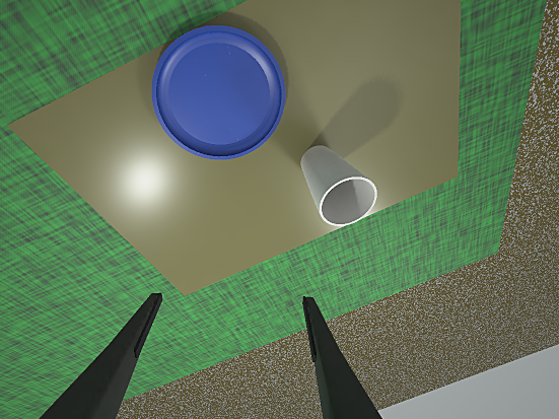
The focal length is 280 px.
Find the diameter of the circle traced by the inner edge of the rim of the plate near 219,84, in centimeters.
12.6
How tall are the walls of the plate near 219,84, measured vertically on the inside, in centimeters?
0.9
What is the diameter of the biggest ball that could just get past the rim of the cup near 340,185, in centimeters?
5.7
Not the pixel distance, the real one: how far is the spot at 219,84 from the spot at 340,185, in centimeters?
18.1
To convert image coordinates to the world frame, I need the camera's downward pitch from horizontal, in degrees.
49
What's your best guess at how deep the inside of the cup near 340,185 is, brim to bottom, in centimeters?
9.0
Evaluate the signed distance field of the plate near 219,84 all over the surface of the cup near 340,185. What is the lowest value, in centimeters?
5.4
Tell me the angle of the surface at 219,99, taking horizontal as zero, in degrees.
0
